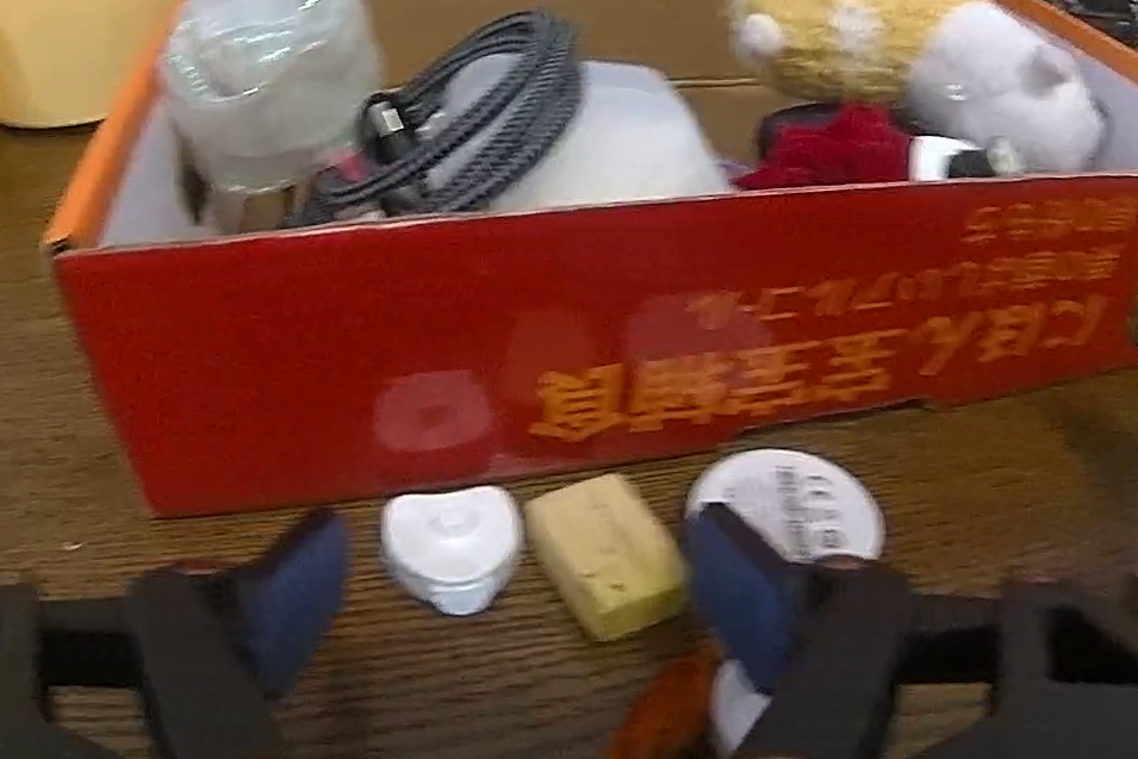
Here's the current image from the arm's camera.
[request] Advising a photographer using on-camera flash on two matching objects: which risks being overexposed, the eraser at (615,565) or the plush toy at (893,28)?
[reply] The eraser
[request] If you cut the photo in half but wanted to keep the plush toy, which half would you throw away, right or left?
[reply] Left
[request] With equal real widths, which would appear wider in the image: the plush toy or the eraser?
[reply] The eraser
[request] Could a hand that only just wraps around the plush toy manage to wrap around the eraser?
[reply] Yes
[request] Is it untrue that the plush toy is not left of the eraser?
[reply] No
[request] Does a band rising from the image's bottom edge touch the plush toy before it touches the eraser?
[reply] No
